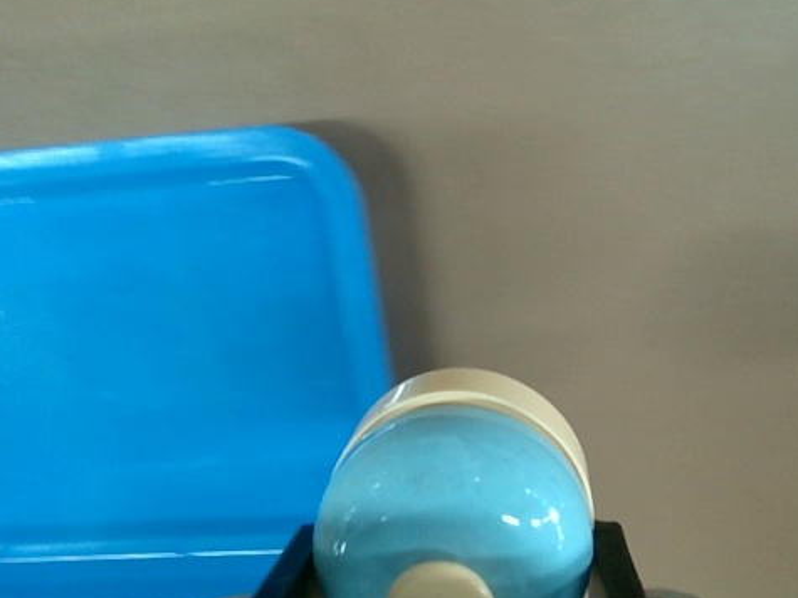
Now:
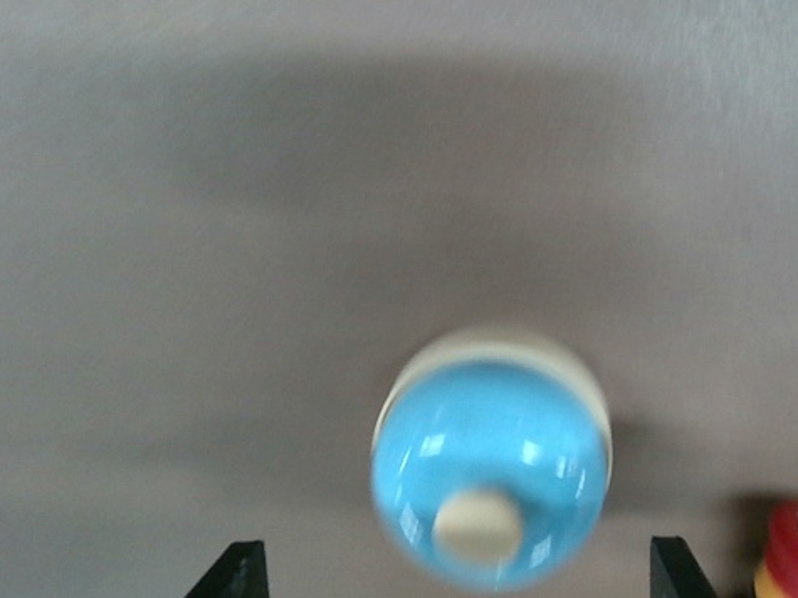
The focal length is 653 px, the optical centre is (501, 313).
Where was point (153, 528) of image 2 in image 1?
[644, 345]
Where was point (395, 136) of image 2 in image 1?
[792, 49]
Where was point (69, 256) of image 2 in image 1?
[591, 174]
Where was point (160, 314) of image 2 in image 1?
[649, 197]
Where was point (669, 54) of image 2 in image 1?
out of view
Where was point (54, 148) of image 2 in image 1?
[583, 109]
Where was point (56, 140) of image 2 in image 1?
[584, 104]
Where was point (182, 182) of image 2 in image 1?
[663, 109]
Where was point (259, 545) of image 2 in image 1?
on the gripper
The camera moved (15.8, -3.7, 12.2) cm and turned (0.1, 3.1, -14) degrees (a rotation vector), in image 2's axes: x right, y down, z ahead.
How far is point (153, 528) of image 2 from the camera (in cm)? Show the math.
In image 1: (644, 345)
Lens distortion: small
Corrected for the turn = (644, 345) rotated by (-0.1, -3.1, 14) degrees = (596, 375)
Parallax in x = 596 − 153 = 443 px
Pixels from centre = 596 − 501 = 95 px
Depth = (focal length × move right − pixels from centre × move ahead) ÷ parallax = (653 × 15.8 − 95 × 12.2) ÷ 443 = (10317.4 − 1159) ÷ 443 = 9158.4 ÷ 443 = 20.7 cm
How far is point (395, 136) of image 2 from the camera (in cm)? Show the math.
In image 1: (792, 49)
Lens distortion: small
Corrected for the turn = (792, 49) rotated by (-0.1, -3.1, 14) degrees = (804, 129)
Parallax in x = 804 − 395 = 409 px
Pixels from centre = 804 − 501 = 303 px
Depth = (focal length × move right − pixels from centre × move ahead) ÷ parallax = (653 × 15.8 − 303 × 12.2) ÷ 409 = (10317.4 − 3696.6) ÷ 409 = 6620.8 ÷ 409 = 16.2 cm
